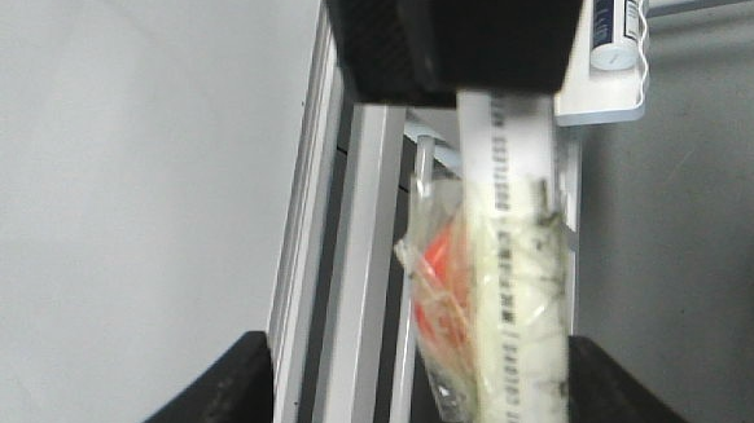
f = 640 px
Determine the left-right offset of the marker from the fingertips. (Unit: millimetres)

right 16

